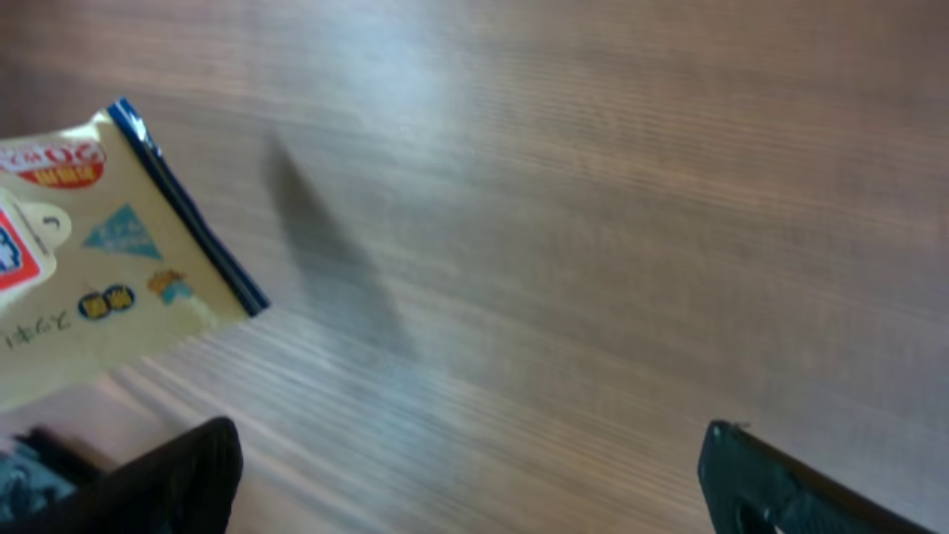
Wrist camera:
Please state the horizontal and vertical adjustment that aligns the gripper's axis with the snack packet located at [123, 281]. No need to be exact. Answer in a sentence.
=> The gripper should go 16 cm to the left and 3 cm down.
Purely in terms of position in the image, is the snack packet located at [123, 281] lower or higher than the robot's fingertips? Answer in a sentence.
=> In the image, the snack packet located at [123, 281] appears higher than the robot's fingertips.
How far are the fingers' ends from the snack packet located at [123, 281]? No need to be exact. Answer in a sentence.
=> It's 21 cm.
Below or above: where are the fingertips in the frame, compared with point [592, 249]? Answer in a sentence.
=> The fingertips appear below point [592, 249] in the frame.
